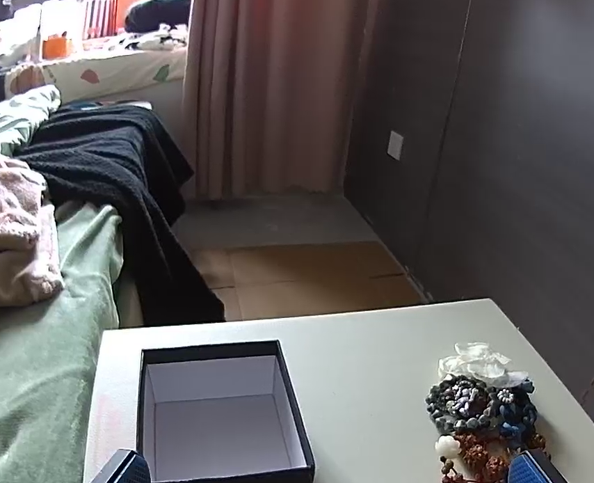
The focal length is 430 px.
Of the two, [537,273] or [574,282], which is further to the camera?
[537,273]

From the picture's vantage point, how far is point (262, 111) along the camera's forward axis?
1638 millimetres

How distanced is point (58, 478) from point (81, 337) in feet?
0.566

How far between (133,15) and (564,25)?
1.646 meters

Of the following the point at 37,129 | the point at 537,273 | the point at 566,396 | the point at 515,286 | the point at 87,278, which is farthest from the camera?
the point at 37,129

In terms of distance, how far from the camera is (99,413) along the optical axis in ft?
0.985

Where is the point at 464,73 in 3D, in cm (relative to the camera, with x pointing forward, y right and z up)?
(104.7, 44.0, 47.8)

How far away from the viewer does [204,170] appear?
1656mm

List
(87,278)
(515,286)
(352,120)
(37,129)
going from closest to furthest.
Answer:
(87,278), (515,286), (37,129), (352,120)

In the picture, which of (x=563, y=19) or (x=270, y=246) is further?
(x=270, y=246)

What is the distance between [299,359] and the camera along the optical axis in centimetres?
37.9

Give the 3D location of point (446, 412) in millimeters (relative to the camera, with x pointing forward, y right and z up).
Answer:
(318, 124, -138)

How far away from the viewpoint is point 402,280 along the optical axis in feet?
4.484

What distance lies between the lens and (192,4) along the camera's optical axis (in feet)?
4.376

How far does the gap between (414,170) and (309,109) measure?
551mm

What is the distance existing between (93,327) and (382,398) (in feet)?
1.024

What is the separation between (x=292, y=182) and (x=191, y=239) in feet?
1.734

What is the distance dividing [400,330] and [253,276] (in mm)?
931

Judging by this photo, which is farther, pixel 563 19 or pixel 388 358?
pixel 563 19

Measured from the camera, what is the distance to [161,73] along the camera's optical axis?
1558 millimetres

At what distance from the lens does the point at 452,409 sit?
308 mm

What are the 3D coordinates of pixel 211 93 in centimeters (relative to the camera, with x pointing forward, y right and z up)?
(151.7, -32.0, 56.0)

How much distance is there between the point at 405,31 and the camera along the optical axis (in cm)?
133.1
